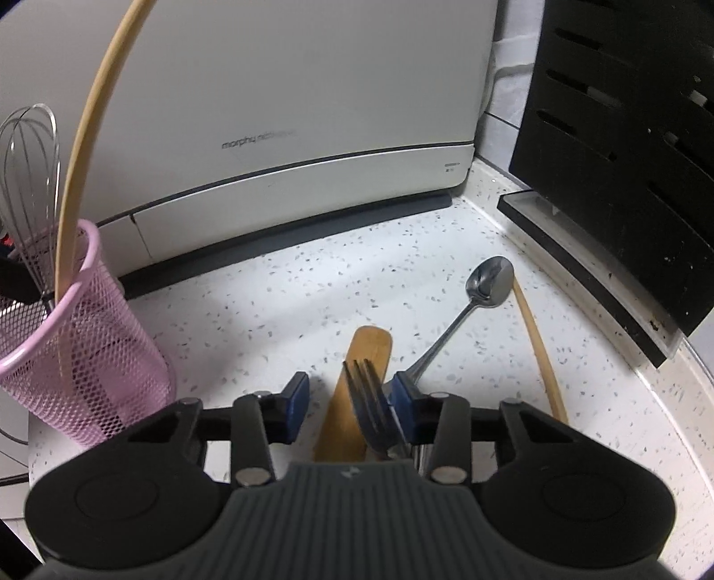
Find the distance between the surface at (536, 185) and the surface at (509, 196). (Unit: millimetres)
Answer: approx 27 millimetres
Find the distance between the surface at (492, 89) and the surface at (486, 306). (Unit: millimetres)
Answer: approx 170 millimetres
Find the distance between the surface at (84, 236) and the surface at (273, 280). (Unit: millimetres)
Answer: approx 121 millimetres
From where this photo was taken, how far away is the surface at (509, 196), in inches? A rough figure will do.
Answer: Roughly 8 inches from the viewpoint.
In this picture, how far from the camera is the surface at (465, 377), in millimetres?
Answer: Maybe 164 millimetres.
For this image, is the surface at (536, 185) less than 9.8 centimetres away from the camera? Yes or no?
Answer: no
